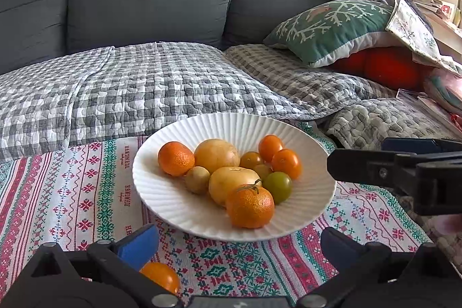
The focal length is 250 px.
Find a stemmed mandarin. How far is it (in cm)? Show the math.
Position in the image: (250, 207)
Edges: (227, 212), (274, 204)
Span in pixels = sqrt((274 - 227)^2 + (212 - 204)^2) = 48 px
Actual span: about 3.8 cm
Depth = focal length * actual span / span in pixels = 250 * 3.8 / 48 = 19.8 cm
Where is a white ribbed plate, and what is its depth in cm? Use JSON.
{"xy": [180, 209], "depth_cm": 21.7}
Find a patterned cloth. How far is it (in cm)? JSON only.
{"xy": [61, 201], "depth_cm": 23.1}
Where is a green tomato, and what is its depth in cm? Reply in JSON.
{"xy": [280, 187], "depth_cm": 23.4}
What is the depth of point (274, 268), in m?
0.206
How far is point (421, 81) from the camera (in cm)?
45.9
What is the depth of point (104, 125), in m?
0.326
